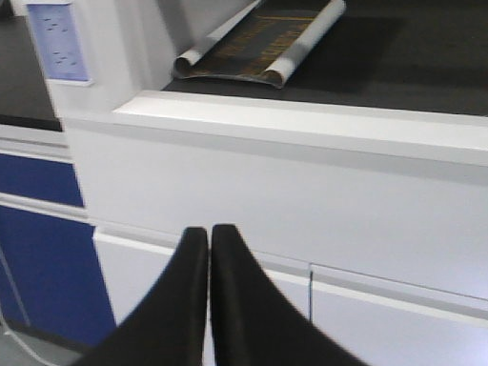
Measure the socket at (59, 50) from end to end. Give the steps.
Actual size: about 10.7 cm
Endpoints: (47, 1), (67, 82)
Apparent size = sqrt((67 - 47)^2 + (82 - 1)^2) = 83 px
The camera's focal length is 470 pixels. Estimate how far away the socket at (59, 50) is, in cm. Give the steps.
Distance from the camera = focal length * actual size / apparent size = 470 * 10.7 / 83 = 60.6 cm
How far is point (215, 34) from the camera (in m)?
0.829
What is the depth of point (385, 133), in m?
0.517
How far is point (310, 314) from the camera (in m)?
0.683
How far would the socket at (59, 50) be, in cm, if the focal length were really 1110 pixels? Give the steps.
Distance from the camera = focal length * actual size / apparent size = 1110 * 10.7 / 83 = 143.1 cm
